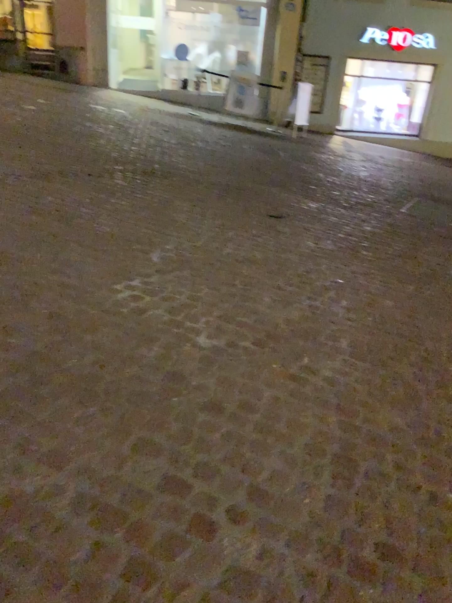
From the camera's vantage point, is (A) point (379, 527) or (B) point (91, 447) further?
(B) point (91, 447)

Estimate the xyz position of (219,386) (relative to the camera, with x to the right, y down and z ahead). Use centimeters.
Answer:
(-3, 39, 211)

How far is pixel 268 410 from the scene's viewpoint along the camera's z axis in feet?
6.61

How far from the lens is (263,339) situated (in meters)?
2.53

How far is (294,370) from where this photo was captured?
2.31 meters

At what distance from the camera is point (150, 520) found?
1.46 meters

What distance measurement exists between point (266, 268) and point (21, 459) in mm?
2181

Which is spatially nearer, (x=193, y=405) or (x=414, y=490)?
(x=414, y=490)

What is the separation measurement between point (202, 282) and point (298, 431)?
132cm

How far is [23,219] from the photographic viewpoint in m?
3.50

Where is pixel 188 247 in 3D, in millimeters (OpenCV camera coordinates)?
(-261, -338, 3541)

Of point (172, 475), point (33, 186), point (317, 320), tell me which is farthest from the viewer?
point (33, 186)

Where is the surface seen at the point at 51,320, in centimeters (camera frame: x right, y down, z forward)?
(-82, 12, 235)

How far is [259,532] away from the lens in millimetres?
1479

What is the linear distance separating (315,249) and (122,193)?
180 cm

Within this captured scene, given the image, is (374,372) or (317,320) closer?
(374,372)

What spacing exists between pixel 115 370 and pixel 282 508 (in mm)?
896

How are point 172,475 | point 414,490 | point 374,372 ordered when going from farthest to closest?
point 374,372
point 414,490
point 172,475

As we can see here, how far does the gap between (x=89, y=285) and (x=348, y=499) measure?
1753 millimetres

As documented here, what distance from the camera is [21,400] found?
183 centimetres

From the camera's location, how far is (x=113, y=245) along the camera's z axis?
11.0 ft

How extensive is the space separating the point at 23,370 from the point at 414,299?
2535 millimetres

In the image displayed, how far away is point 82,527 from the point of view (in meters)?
1.40
